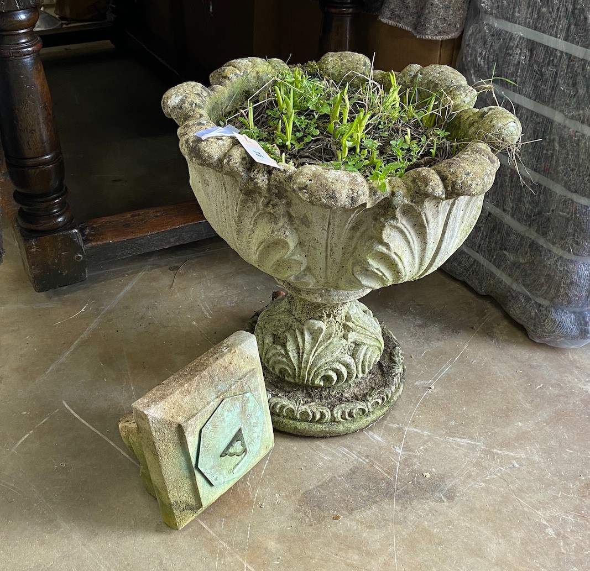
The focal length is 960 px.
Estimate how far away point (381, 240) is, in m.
1.301
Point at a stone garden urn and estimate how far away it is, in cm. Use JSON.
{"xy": [333, 238], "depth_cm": 131.6}
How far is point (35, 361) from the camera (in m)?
1.668
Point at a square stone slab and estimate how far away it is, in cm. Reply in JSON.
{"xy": [202, 428], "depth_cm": 133.3}
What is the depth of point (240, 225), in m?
1.353
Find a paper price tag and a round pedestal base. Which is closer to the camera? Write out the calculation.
Paper price tag: at (243, 141), depth ≈ 128.4 cm
Round pedestal base: at (338, 399), depth ≈ 156.6 cm
Depths: 128.4 < 156.6
Closer: paper price tag
